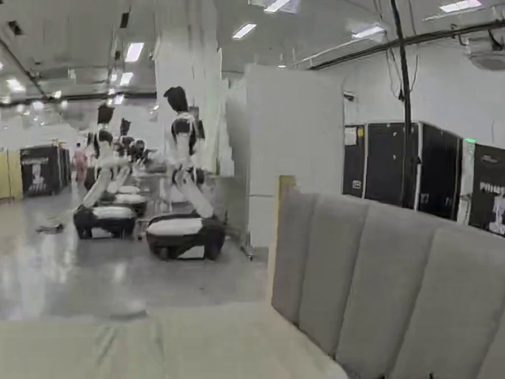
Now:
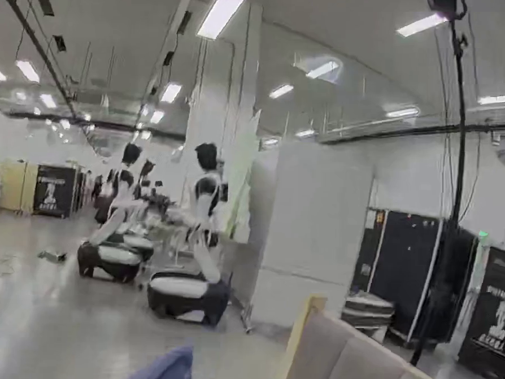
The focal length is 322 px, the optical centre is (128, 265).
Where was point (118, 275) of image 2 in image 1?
[116, 231]
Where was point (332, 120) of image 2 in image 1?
[300, 50]
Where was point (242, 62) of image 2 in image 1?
[197, 8]
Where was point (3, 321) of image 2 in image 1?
[14, 291]
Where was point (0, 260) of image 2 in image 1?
[1, 241]
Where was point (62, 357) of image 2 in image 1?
[75, 310]
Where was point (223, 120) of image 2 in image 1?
[190, 68]
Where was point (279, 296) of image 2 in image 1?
hidden
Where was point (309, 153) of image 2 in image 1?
[275, 79]
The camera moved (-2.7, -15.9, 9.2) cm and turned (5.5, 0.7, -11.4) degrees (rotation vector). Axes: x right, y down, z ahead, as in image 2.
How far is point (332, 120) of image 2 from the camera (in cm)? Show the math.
In image 1: (300, 50)
Lens distortion: too large to triangulate
Depth by eye: about 559.0 cm
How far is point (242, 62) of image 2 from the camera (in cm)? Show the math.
In image 1: (197, 8)
Lens distortion: too large to triangulate
Depth by eye: about 481.8 cm
